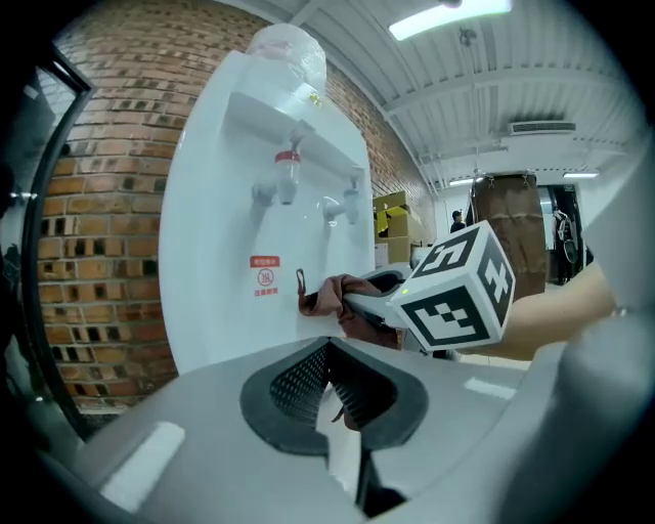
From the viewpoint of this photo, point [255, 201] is 15.0 centimetres away.
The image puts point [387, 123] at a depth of 162.2 centimetres.
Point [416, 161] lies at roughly 260.4 centimetres from the camera.
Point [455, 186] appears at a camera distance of 339.0 centimetres.
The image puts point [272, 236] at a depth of 16.6 centimetres.
